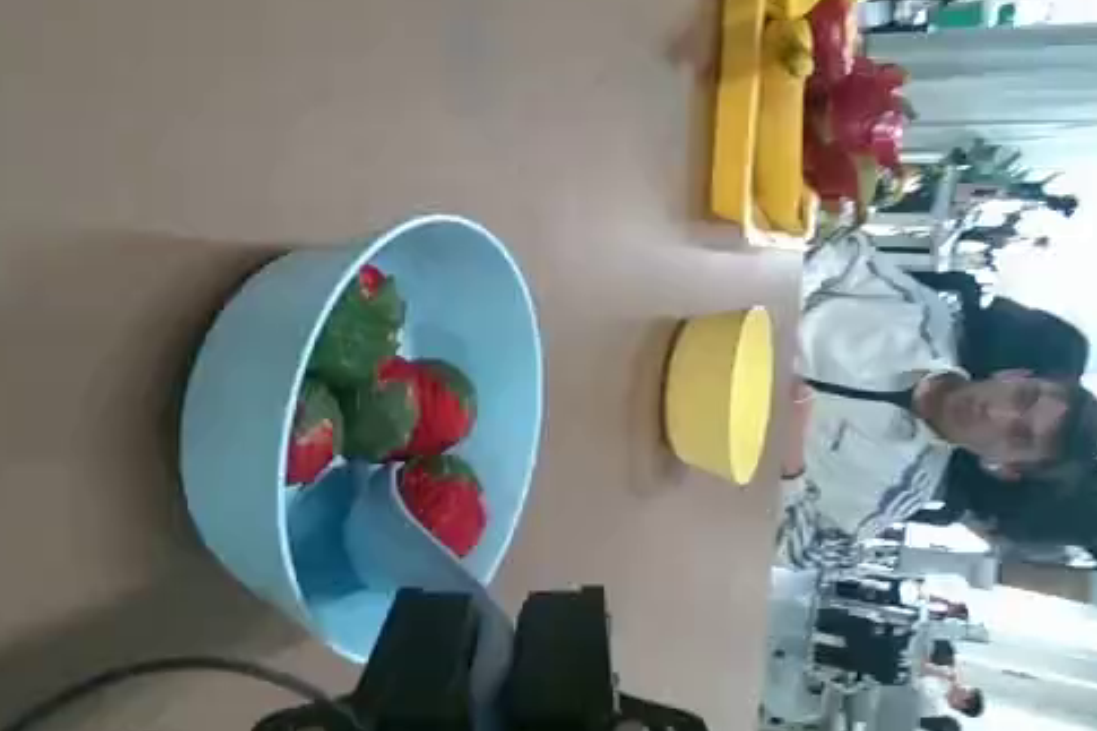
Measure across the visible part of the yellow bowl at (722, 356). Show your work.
Real span ≈ 10.0 cm
Edges: (719, 315), (719, 474)
Span in the image = 474 - 315 = 159 px
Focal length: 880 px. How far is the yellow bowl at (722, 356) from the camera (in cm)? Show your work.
Depth = focal length × real span / span in the image = 880 × 10.0 / 159 = 55.3 cm
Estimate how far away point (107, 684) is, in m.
0.21
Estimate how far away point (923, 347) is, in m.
1.59
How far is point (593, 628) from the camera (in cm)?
13.3
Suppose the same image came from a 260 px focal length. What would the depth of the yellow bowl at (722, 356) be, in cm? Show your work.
Depth = focal length × real span / span in the image = 260 × 10.0 / 159 = 16.4 cm
